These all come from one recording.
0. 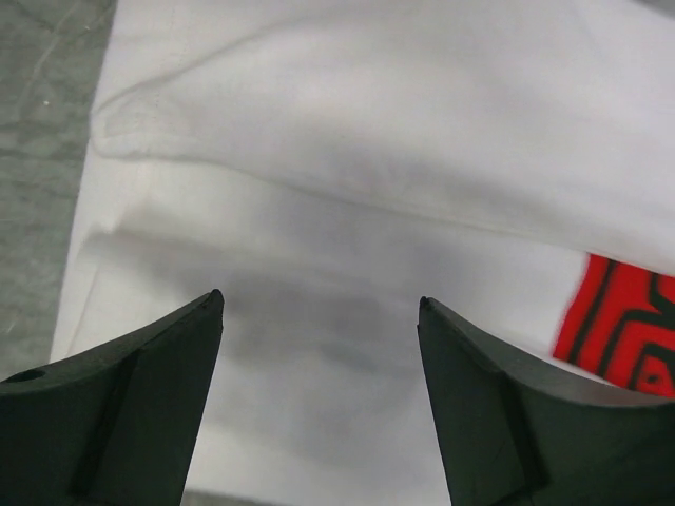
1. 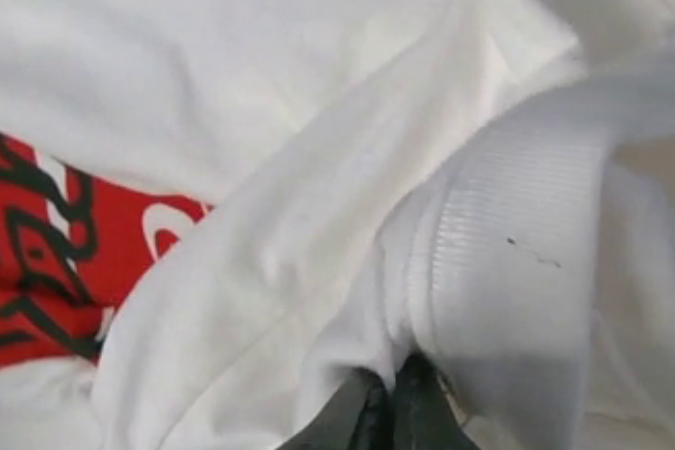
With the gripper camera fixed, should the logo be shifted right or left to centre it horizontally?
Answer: right
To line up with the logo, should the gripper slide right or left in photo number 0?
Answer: right
